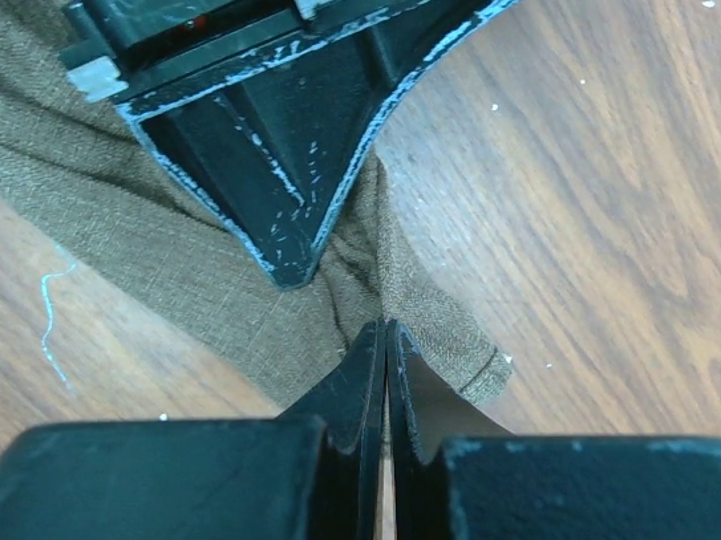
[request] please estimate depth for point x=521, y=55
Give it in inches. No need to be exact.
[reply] Approximately 8 inches.
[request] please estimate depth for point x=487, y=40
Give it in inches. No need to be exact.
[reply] Point x=487, y=40 sits about 7 inches away.
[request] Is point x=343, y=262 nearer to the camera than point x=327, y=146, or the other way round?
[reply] Looks like point x=327, y=146.
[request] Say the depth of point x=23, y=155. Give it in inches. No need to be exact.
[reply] 7 inches or so.
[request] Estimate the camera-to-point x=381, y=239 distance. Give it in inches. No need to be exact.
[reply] The depth is 7 inches.
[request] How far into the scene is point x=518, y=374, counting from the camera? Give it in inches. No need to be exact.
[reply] 9 inches or so.
